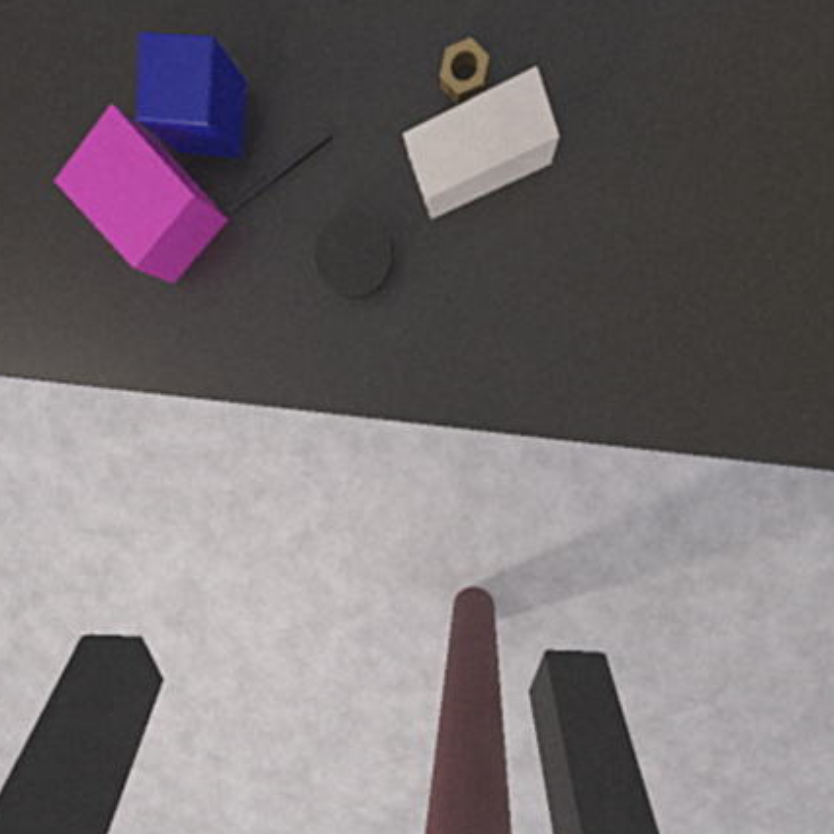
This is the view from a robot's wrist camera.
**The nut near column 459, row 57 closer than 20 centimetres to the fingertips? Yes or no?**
no

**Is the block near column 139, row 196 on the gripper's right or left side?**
left

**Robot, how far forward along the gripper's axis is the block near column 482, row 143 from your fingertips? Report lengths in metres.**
0.291 metres

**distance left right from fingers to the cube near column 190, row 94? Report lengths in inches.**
left: 4.5 inches

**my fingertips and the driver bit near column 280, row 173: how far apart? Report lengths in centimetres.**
34.2 centimetres

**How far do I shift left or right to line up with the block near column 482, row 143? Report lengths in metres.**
right: 0.055 metres

